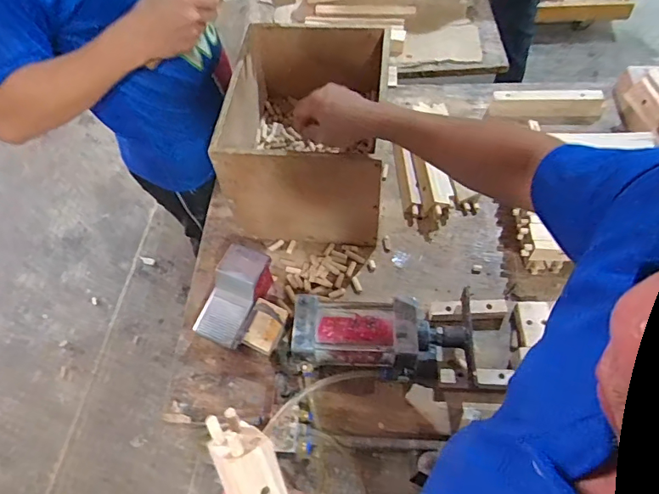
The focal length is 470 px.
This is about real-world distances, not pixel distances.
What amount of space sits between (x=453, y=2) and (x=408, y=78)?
0.277 meters

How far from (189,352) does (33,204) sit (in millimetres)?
1651

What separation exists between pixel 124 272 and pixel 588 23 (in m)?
2.384

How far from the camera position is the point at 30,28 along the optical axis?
648mm

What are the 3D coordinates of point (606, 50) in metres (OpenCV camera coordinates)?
(1.351, -0.958, 2.305)

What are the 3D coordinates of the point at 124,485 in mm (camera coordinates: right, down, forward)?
(-616, 718, 1419)

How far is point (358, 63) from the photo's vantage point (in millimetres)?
913

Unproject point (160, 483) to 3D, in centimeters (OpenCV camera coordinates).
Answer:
(-50.7, 70.8, 141.5)

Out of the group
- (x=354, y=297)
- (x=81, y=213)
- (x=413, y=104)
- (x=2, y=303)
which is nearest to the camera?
(x=354, y=297)

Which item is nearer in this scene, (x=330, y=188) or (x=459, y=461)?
(x=459, y=461)

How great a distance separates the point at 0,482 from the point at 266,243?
130.2 centimetres

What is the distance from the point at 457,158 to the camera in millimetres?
577

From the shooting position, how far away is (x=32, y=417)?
1.583 m

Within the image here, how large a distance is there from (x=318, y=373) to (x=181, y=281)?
1196 millimetres

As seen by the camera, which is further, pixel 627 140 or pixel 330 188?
pixel 627 140

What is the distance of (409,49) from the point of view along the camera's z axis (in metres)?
1.128

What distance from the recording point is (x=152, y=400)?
1.588 metres

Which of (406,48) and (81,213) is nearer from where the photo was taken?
(406,48)

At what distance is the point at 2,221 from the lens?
6.541ft

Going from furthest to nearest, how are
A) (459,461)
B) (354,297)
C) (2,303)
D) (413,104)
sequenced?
1. (2,303)
2. (413,104)
3. (354,297)
4. (459,461)

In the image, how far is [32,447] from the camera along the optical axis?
1529 millimetres

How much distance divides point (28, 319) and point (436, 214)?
1.604 m

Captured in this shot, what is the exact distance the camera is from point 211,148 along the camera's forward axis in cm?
70.7
